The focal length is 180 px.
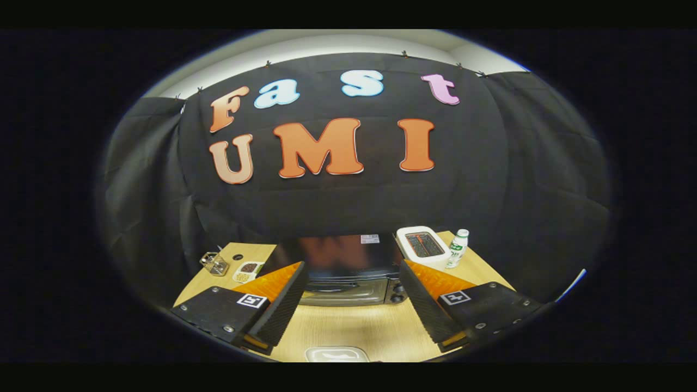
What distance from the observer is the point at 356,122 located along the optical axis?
65.6cm

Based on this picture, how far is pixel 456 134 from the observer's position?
0.668 meters

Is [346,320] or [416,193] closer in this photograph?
[346,320]

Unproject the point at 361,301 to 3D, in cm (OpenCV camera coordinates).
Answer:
(2.4, 30.1, 40.9)

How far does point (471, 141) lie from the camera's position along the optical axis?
67.4 cm

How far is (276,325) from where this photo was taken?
69 millimetres

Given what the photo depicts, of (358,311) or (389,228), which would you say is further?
(389,228)

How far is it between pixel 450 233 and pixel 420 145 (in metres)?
0.531

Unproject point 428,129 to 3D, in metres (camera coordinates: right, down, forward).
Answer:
(0.330, -0.366, 0.664)

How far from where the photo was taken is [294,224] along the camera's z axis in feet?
2.739

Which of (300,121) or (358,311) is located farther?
(300,121)

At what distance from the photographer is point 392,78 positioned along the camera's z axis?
576 mm

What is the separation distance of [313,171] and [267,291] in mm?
688

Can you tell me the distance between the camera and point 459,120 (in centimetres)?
64.1

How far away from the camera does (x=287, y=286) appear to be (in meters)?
0.101

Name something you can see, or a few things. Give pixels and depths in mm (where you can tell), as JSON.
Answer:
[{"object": "small bottle", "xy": [457, 248], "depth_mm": 497}, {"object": "white plate", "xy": [336, 354]}, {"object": "toaster oven", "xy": [343, 269], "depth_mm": 385}, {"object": "white toaster", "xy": [423, 245], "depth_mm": 513}, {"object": "table", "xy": [349, 329], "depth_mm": 350}, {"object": "little dish", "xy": [248, 270], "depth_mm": 608}]

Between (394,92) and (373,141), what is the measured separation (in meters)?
0.280

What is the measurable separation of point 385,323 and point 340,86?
96.8 cm
